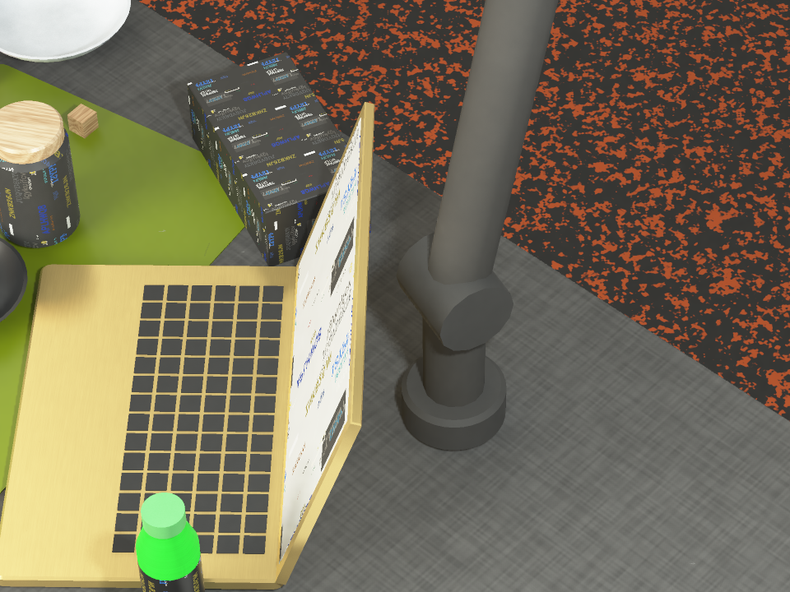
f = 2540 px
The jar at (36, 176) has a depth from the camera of 2.00 meters.
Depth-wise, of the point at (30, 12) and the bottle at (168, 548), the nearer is the bottle at (168, 548).
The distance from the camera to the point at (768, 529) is 1.87 meters.
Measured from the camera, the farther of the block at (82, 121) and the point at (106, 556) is the block at (82, 121).
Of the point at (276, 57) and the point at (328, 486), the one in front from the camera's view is the point at (328, 486).
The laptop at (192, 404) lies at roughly 1.94 meters from the camera.
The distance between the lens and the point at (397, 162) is 3.34 meters.
